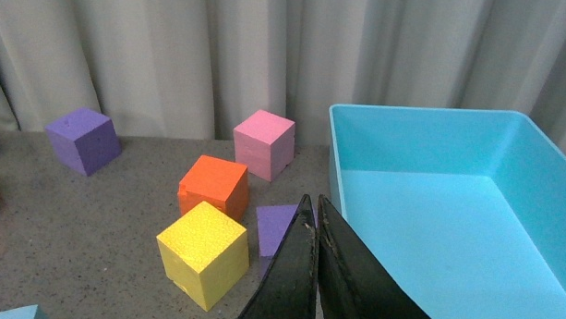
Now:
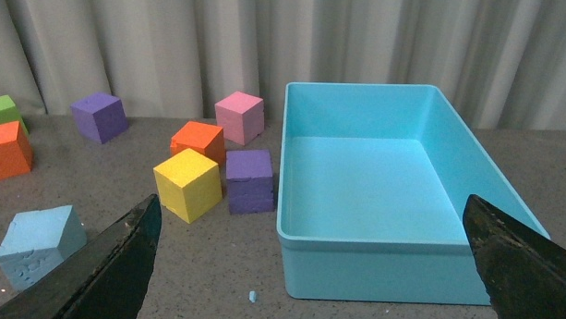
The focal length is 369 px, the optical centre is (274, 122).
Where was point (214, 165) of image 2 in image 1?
[242, 231]
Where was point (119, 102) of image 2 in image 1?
[109, 122]
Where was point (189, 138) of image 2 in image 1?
[204, 183]
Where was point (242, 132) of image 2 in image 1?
[269, 166]
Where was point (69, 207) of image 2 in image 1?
[34, 308]
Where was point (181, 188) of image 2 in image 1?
[197, 273]
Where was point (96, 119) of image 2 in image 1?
[79, 147]
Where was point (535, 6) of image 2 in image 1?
out of view
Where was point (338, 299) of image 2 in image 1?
out of view
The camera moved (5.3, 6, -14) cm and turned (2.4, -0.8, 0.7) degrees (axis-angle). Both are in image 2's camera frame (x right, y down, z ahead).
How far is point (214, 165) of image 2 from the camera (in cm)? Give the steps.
Same point in image 1: (242, 231)
Lens distortion: small
With the camera's turn undone = (242, 231) rotated by (-2.4, 0.8, -0.7) degrees = (248, 248)
Shift in y = 248 − 165 = 83 px
Pixels from centre = 248 − 122 = 126 px
Depth = (focal length × move down − pixels from centre × move ahead) ÷ shift = (369 × 6 − 126 × (-14)) ÷ 83 = (2214 − (-1764)) ÷ 83 = 3978 ÷ 83 = 47.9 cm
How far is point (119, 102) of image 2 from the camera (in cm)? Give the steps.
Same point in image 1: (109, 122)
Lens distortion: small
With the camera's turn undone = (109, 122) rotated by (-2.4, 0.8, -0.7) degrees = (115, 139)
Shift in y = 139 − 102 = 37 px
Pixels from centre = 139 − 122 = 17 px
Depth = (focal length × move down − pixels from centre × move ahead) ÷ shift = (369 × 6 − 17 × (-14)) ÷ 37 = (2214 − (-238)) ÷ 37 = 2452 ÷ 37 = 66.3 cm
